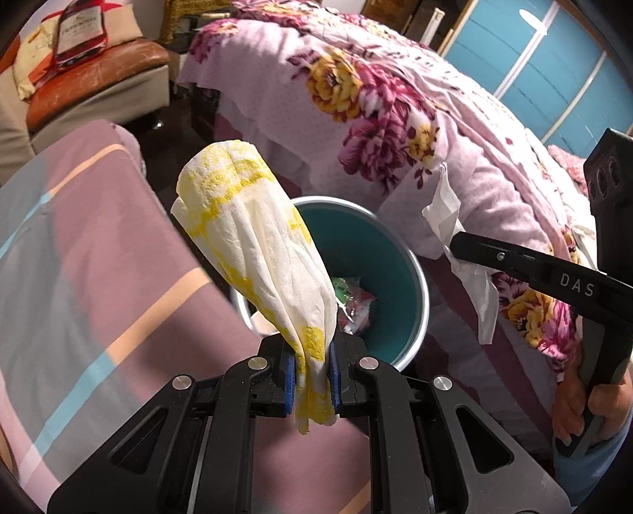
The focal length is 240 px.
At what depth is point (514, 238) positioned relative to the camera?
0.781 feet

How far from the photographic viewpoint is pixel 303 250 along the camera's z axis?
94 millimetres

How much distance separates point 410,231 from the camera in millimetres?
314

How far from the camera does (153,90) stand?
662 mm

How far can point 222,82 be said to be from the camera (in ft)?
1.355

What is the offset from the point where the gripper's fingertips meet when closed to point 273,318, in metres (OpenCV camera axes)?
(-0.013, -0.013, -0.047)

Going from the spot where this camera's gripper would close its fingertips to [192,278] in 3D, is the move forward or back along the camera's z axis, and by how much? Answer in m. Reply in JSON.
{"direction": "forward", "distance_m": 0.034}

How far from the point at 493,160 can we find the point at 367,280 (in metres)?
0.283

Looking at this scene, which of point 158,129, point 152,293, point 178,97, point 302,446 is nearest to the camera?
point 302,446

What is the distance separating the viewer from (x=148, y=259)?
0.159m

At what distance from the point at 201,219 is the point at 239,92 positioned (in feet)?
1.549

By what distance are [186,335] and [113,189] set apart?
164mm

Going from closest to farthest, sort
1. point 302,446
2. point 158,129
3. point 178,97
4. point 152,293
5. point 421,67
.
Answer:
point 302,446
point 152,293
point 421,67
point 158,129
point 178,97

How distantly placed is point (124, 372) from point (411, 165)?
0.373 meters

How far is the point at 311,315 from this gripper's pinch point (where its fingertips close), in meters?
0.045

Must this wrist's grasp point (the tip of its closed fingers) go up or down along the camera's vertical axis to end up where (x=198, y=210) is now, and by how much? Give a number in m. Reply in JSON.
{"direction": "up", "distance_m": 0.051}

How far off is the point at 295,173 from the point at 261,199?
0.396 m

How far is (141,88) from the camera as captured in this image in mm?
609

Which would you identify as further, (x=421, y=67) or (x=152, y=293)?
(x=421, y=67)

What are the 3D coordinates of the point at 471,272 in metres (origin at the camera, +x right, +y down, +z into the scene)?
(0.112, 0.010, 0.142)

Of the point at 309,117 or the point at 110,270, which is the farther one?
the point at 309,117

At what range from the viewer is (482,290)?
5.41 inches

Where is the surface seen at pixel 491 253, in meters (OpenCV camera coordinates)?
(0.114, -0.002, 0.121)

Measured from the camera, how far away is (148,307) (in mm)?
144

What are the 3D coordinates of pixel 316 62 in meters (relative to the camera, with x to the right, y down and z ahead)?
(0.010, -0.311, 0.295)

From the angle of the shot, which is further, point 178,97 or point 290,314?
point 178,97

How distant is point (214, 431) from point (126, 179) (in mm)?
242
